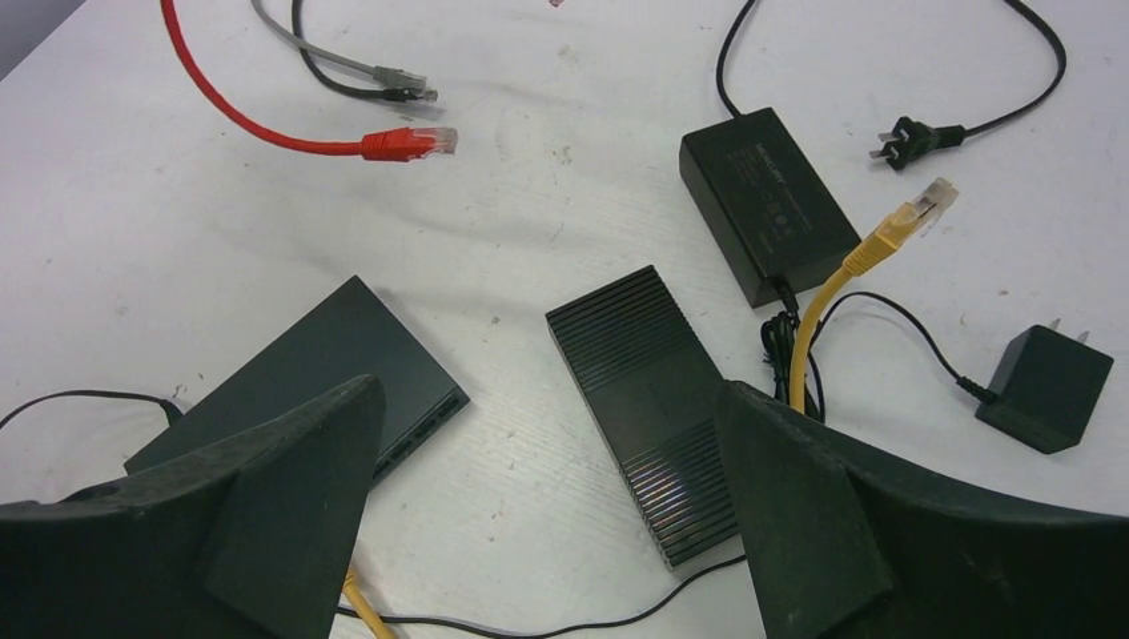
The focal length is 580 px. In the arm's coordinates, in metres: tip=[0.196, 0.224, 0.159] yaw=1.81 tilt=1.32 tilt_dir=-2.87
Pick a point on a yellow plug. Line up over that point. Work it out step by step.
Yellow plug: at (921, 207)
Going straight down, the gripper lands at: (595, 490)
Error right in the image ≈ 0.114 m
Error up in the image ≈ 0.060 m
Image right, in the arm's axes = (cos(yaw), sin(yaw)) = (cos(1.81), sin(1.81)) = (-0.237, 0.972)
Image up, in the arm's axes = (-sin(yaw), cos(yaw)) = (-0.972, -0.237)
Move = error right × image right + error up × image up = 0.114 × (-0.237, 0.972) + 0.060 × (-0.972, -0.237) = (-0.085, 0.097) m
New position = tip + move = (0.196, 0.224) + (-0.085, 0.097) = (0.111, 0.321) m
Distance to move = √((-0.085)² + 0.097²) = 0.129 m
Lined up to begin with (within 0.02 m)? 0.129 ≥ 0.02, so no
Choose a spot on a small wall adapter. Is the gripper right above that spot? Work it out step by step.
Small wall adapter: at (1045, 386)
Going straight down, the gripper lands at: (595, 490)
Error right in the image ≈ 0.212 m
Error up in the image ≈ 0.038 m
Image right, in the arm's axes = (cos(yaw), sin(yaw)) = (cos(1.81), sin(1.81)) = (-0.237, 0.972)
Image up, in the arm's axes = (-sin(yaw), cos(yaw)) = (-0.972, -0.237)
Move = error right × image right + error up × image up = 0.212 × (-0.237, 0.972) + 0.038 × (-0.972, -0.237) = (-0.087, 0.197) m
New position = tip + move = (0.196, 0.224) + (-0.087, 0.197) = (0.109, 0.421) m
Distance to move = √((-0.087)² + 0.197²) = 0.215 m
Lined up (within 0.02 m)? 0.215 ≥ 0.02, so no
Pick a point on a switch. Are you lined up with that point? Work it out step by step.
Switch: at (314, 374)
Going straight down, the gripper lands at: (595, 490)
Error right in the image ≈ -0.149 m
Error up in the image ≈ 0.060 m
Image right, in the arm's axes = (cos(yaw), sin(yaw)) = (cos(1.81), sin(1.81)) = (-0.237, 0.972)
Image up, in the arm's axes = (-sin(yaw), cos(yaw)) = (-0.972, -0.237)
Move = error right × image right + error up × image up = -0.149 × (-0.237, 0.972) + 0.060 × (-0.972, -0.237) = (-0.023, -0.159) m
New position = tip + move = (0.196, 0.224) + (-0.023, -0.159) = (0.173, 0.065) m
Distance to move = √((-0.023)² + (-0.159)²) = 0.161 m
Lined up (within 0.02 m)? 0.161 ≥ 0.02, so no
